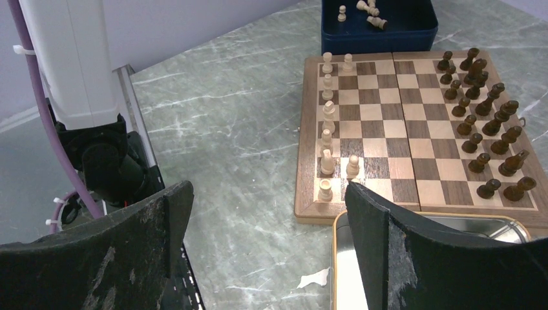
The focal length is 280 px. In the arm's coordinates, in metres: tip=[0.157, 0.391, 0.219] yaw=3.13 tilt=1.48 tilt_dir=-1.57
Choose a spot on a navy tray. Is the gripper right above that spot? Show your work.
Navy tray: at (353, 37)
Where the gripper would land: (297, 273)
Offset right in the picture: about 0.106 m
Offset up in the picture: about 0.342 m
Picture right, in the arm's axes = (cos(yaw), sin(yaw)) = (cos(3.13), sin(3.13)) = (-1.000, 0.012)
Picture up, in the arm's axes = (-sin(yaw), cos(yaw)) = (-0.012, -1.000)
Move = offset right * picture right + offset up * picture up = 0.106 * (-1.000, 0.012) + 0.342 * (-0.012, -1.000) = (-0.110, -0.341) m
Target = tip + move = (0.157, 0.391) + (-0.110, -0.341) = (0.047, 0.050) m
Distance to move = sqrt((-0.110)^2 + (-0.341)^2) = 0.358 m
Lined up (within 0.02 m)? 0.358 >= 0.02, so no
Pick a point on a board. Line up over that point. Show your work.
Board: at (396, 123)
Where the gripper would land: (297, 273)
Offset right in the picture: about 0.145 m
Offset up in the picture: about 0.185 m
Picture right, in the arm's axes = (cos(yaw), sin(yaw)) = (cos(3.13), sin(3.13)) = (-1.000, 0.012)
Picture up, in the arm's axes = (-sin(yaw), cos(yaw)) = (-0.012, -1.000)
Move = offset right * picture right + offset up * picture up = 0.145 * (-1.000, 0.012) + 0.185 * (-0.012, -1.000) = (-0.147, -0.183) m
Target = tip + move = (0.157, 0.391) + (-0.147, -0.183) = (0.010, 0.208) m
Distance to move = sqrt((-0.147)^2 + (-0.183)^2) = 0.235 m
Lined up before the move (within 0.02 m)? 0.235 >= 0.02, so no
